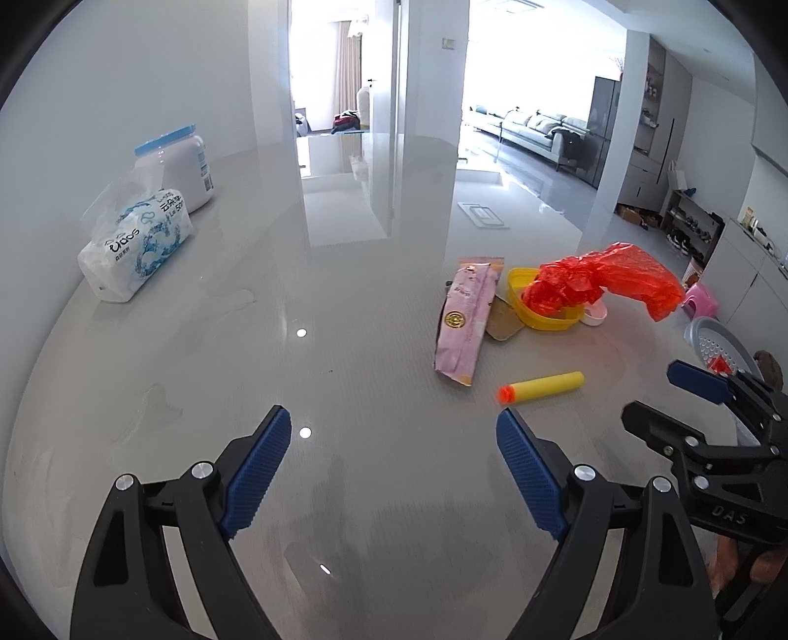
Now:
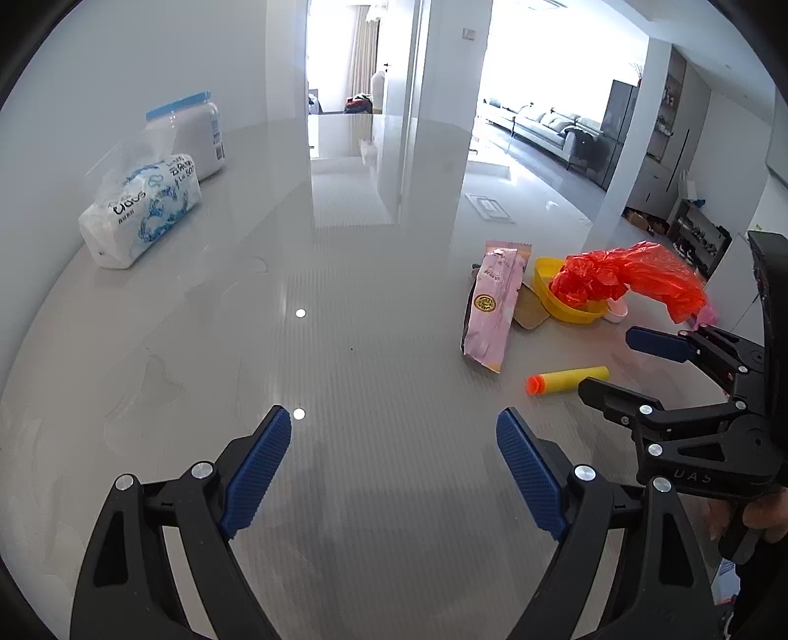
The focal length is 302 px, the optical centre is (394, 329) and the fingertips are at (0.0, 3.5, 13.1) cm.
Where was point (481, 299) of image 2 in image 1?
[451, 316]
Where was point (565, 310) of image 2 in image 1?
[538, 319]
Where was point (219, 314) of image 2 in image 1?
[216, 342]
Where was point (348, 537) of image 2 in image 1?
[344, 545]
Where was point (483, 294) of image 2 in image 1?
[453, 311]
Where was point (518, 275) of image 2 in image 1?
[490, 289]
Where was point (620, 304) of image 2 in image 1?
[599, 307]
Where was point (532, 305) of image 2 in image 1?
[505, 316]
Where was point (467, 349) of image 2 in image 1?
[437, 365]
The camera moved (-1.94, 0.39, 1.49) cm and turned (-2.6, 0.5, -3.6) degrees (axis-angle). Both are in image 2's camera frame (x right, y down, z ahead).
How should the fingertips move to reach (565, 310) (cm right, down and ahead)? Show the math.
In image 1: (538, 319)
Lens distortion: too large to triangulate
Depth by eye ~ 21.0 cm
Right of the camera ~ 13.4 cm
Down from the camera ~ -1.4 cm
From the fingertips = (right, down, depth) - fingertips = (13.4, -1.4, 21.0) - (0.0, 3.5, 13.1) = (13.4, -4.9, 7.9) cm
If I closed now, would that point be between the fingertips? no
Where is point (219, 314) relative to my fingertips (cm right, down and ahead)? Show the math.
In image 1: (216, 342)
Lens distortion: too large to triangulate
Depth by eye ~ 20.2 cm
Right of the camera ~ -13.3 cm
Down from the camera ~ -1.1 cm
From the fingertips = (right, down, depth) - fingertips = (-13.3, -1.1, 20.2) - (0.0, 3.5, 13.1) = (-13.3, -4.6, 7.1) cm
If I closed now, would that point be between the fingertips? no
